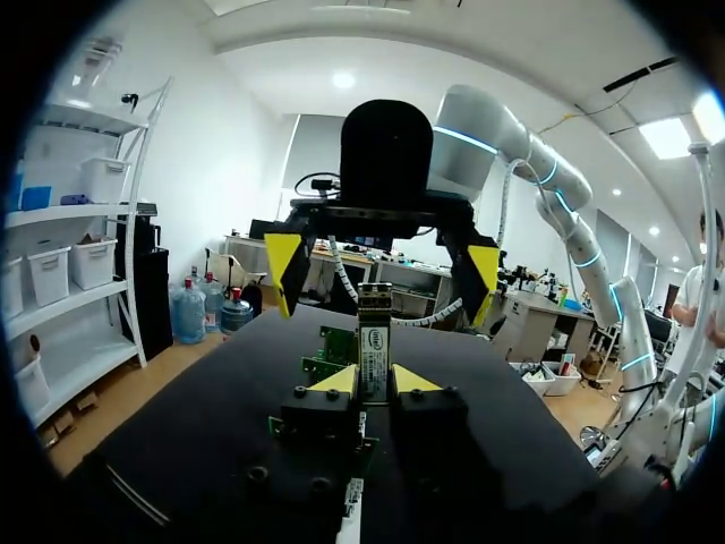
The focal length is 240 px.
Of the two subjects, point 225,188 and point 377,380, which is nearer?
point 377,380

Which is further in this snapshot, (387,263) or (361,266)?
(387,263)

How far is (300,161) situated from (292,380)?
124.20 inches

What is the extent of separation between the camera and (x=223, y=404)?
0.25 metres

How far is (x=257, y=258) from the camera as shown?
3148 millimetres

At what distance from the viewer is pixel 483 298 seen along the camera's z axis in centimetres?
10.7

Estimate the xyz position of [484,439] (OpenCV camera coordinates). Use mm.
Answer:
(172, 252, 278)

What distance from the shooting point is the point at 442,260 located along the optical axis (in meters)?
2.94

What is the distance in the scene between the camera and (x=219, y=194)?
205.2 centimetres

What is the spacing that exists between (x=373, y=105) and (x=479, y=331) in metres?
2.52

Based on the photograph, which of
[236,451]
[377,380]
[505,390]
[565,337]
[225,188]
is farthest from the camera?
[225,188]

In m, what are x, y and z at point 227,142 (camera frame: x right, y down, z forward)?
(-1.552, -1.427, 1.873)

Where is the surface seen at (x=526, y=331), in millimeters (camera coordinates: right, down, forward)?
(1269, 453, 1657)

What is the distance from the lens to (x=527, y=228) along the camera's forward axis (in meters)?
2.72

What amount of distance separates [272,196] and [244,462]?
10.902 ft

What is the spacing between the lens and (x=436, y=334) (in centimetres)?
69.3

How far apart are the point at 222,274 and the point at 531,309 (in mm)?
2660

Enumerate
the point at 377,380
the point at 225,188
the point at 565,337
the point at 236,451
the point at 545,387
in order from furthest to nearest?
the point at 225,188 > the point at 565,337 > the point at 545,387 > the point at 236,451 > the point at 377,380

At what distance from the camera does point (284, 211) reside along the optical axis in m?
2.98

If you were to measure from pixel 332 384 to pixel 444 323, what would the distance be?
3044mm

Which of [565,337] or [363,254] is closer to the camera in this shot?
[565,337]

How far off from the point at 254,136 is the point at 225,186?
77.3cm

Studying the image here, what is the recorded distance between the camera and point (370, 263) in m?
2.35
